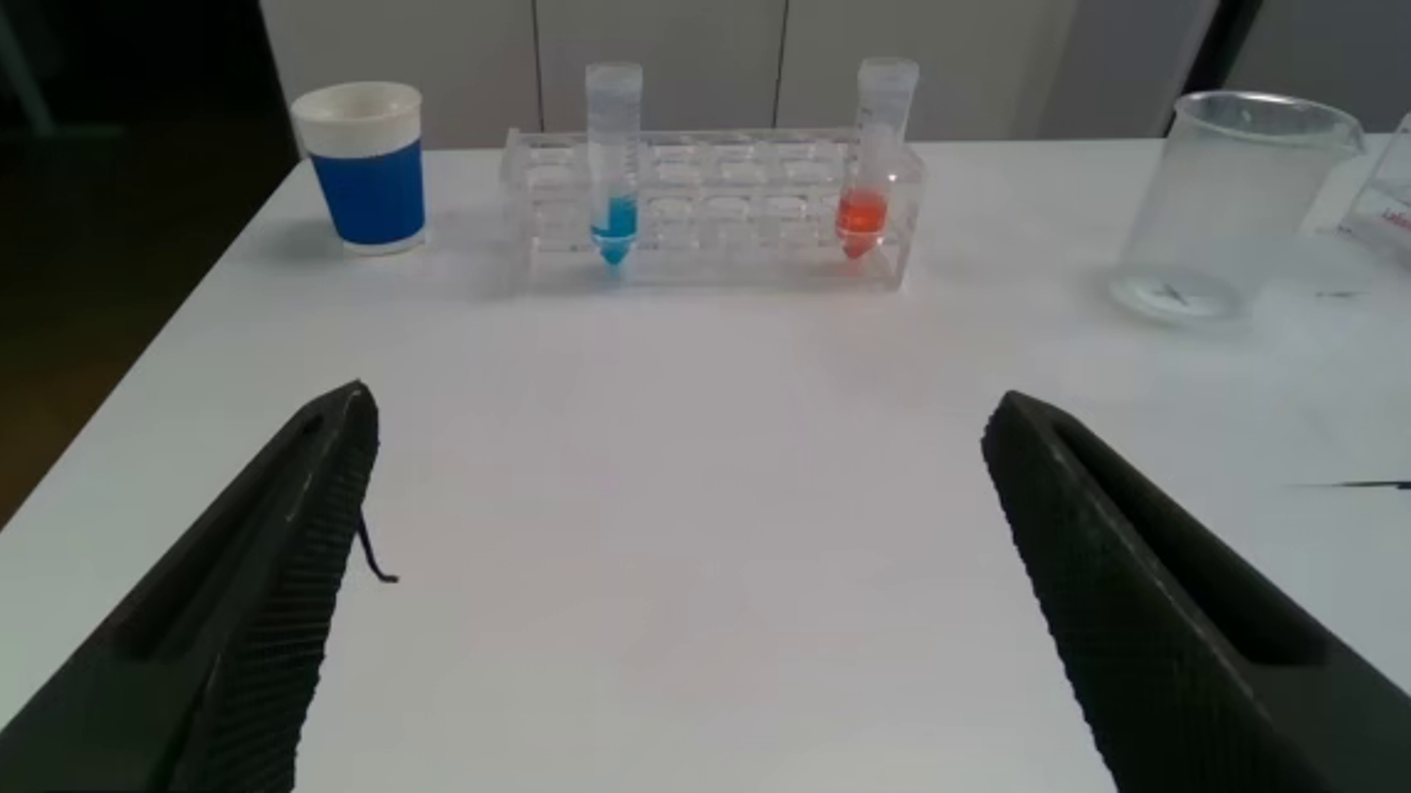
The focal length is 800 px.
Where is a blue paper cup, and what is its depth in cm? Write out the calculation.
Location: (359, 119)
Edges: (356, 82), (360, 253)
Size in the image = √((360 − 356)² + (253 − 82)²) = 171 px
Physical size ≈ 10.8 cm
Depth = focal length × physical size ÷ size in the image = 800 × 10.8 ÷ 171 = 50.5 cm
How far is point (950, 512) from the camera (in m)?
0.34
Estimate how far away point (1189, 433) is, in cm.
37.4
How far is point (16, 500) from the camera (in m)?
1.49
